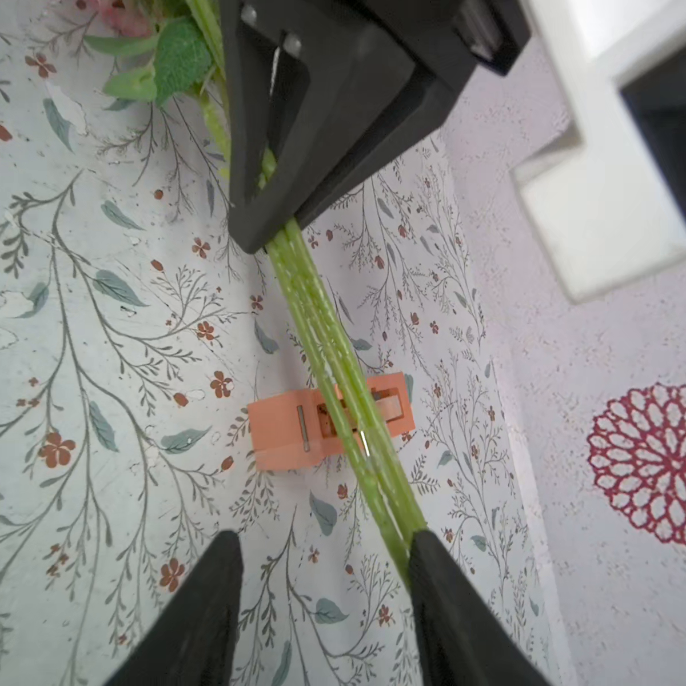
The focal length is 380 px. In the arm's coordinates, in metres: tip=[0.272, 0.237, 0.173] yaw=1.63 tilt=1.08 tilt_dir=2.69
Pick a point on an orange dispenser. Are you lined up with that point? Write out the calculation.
Orange dispenser: pixel (294, 437)
Spot straight below the gripper: (125, 531)
Gap right in the image ~ 0.071 m
Gap up in the image ~ 0.050 m
Image right, in the arm's axes = (cos(yaw), sin(yaw)) = (cos(1.63), sin(1.63)) = (-0.059, 0.998)
Image up, in the arm's axes = (-sin(yaw), cos(yaw)) = (-0.998, -0.059)
Move = gap right * image right + gap up * image up = 0.071 * (-0.059, 0.998) + 0.050 * (-0.998, -0.059) = (-0.054, 0.068) m
Target = tip + move = (0.272, 0.237) + (-0.054, 0.068) = (0.218, 0.305) m
Distance to move = sqrt((-0.054)**2 + 0.068**2) = 0.087 m
Lined up (within 0.02 m)? 0.087 >= 0.02, so no
